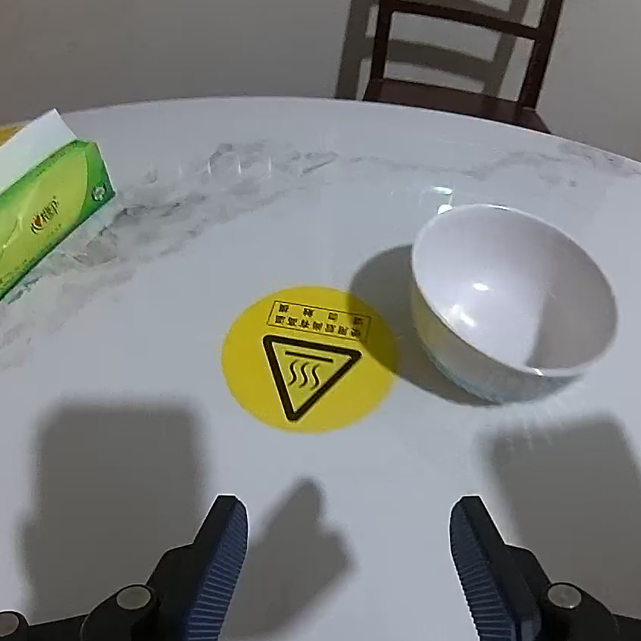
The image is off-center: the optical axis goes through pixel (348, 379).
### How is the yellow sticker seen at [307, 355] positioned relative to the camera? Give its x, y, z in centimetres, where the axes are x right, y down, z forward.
(-2.4, -1.8, 25.8)

